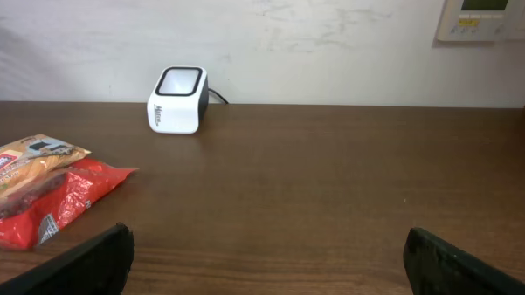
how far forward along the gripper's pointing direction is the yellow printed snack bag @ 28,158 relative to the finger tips Approx. 9.5 in
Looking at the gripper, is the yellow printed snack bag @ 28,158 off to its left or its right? Left
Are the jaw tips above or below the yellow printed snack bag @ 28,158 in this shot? Below
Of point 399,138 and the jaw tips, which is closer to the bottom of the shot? The jaw tips
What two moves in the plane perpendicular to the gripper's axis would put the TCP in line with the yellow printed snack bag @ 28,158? 12.2 in to the left, 4.1 in down
